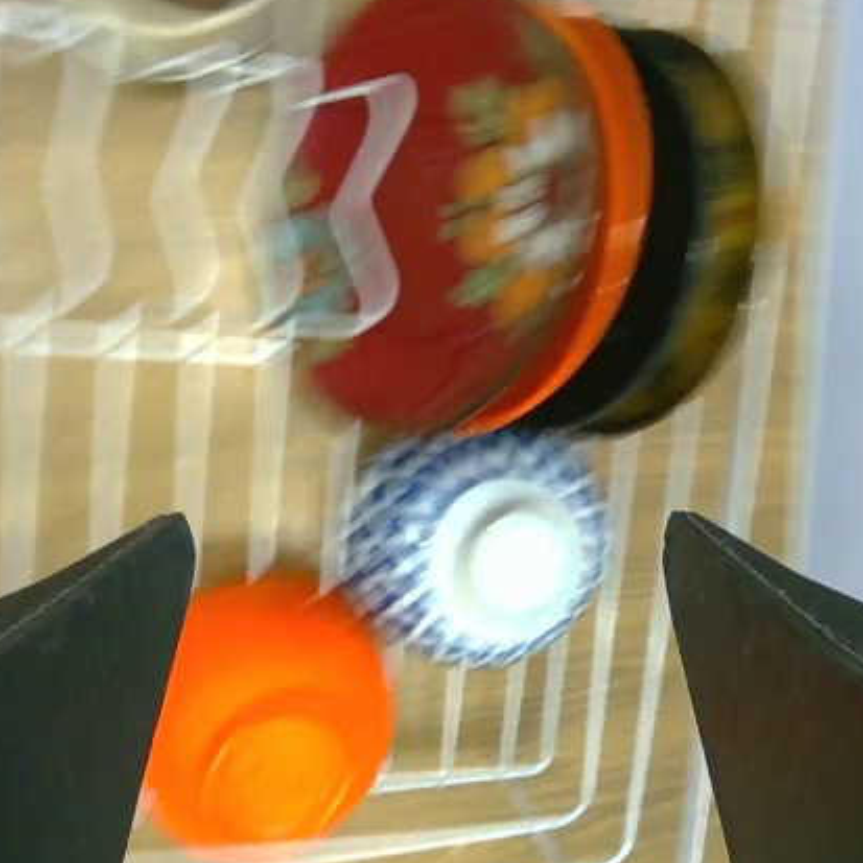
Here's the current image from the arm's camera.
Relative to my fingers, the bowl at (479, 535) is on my right.
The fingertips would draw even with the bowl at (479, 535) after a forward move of 8.6 cm.
